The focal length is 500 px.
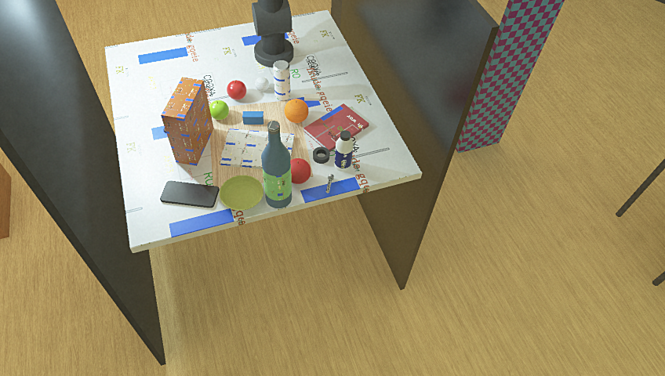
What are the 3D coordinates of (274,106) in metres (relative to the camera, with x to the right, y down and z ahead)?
(-0.196, -0.275, 1.670)

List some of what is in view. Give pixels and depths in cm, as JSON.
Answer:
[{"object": "book", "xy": [248, 147], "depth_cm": 153.8}, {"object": "phone", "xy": [190, 194], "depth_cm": 142.7}, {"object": "bottle", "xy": [276, 169], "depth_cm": 128.1}, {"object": "block", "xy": [252, 117], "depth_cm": 159.0}]

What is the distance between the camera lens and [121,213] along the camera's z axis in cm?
183.9

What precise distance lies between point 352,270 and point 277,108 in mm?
917

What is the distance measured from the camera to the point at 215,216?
139.6cm

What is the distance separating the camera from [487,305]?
218.7 cm

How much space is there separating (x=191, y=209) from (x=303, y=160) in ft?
1.137

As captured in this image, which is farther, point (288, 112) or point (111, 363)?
point (111, 363)

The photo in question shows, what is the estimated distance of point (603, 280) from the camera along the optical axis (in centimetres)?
228.7

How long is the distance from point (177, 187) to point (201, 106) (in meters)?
0.248

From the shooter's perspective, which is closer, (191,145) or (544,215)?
(191,145)

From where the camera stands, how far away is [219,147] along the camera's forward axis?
1549 mm

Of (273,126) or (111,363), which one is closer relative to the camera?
(273,126)

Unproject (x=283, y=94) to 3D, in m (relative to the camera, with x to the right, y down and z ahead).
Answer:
(-0.164, -0.313, 1.661)

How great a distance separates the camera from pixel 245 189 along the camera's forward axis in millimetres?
1451

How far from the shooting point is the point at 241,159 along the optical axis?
150.8 centimetres

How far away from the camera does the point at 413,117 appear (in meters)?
1.638

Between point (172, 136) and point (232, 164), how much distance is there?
18.9 cm
